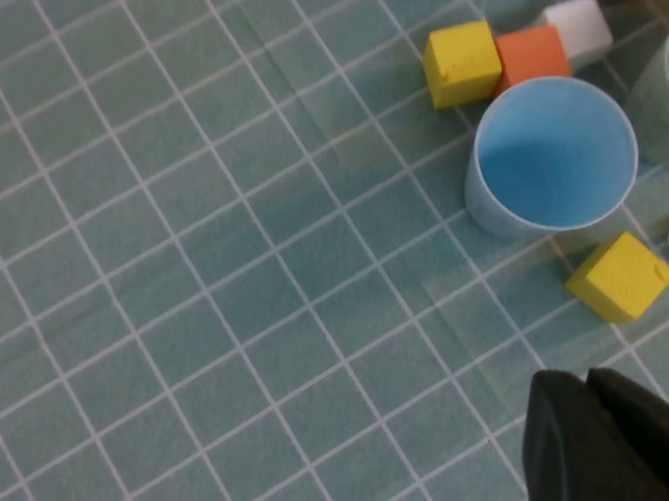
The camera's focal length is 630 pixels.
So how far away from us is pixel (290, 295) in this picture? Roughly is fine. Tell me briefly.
From the viewpoint of this photo, pixel (290, 295) is 0.38 meters away.
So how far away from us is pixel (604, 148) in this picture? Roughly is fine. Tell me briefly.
From the viewpoint of this photo, pixel (604, 148) is 0.33 meters away.
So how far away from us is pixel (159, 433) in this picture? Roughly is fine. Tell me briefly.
From the viewpoint of this photo, pixel (159, 433) is 0.37 meters away.
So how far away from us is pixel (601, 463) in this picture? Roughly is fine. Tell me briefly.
From the viewpoint of this photo, pixel (601, 463) is 0.08 meters away.
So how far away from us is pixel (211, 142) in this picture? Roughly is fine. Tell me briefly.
From the viewpoint of this photo, pixel (211, 142) is 0.40 meters away.
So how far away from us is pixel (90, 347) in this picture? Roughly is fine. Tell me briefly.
From the viewpoint of this photo, pixel (90, 347) is 0.38 meters away.
